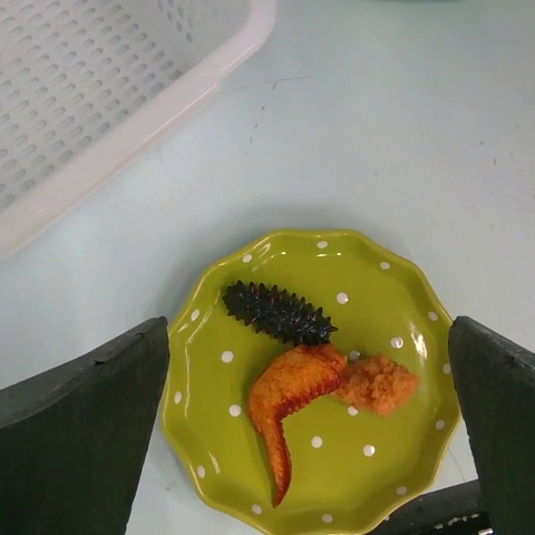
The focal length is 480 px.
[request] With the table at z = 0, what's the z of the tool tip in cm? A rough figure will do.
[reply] Roughly 18 cm
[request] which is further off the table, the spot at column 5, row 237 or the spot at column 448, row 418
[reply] The spot at column 5, row 237
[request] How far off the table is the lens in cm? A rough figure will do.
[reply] Roughly 33 cm
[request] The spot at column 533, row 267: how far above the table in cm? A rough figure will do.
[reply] Roughly 0 cm
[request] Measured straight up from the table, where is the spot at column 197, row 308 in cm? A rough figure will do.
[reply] Roughly 2 cm
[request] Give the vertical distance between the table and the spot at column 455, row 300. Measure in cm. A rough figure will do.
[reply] Roughly 0 cm
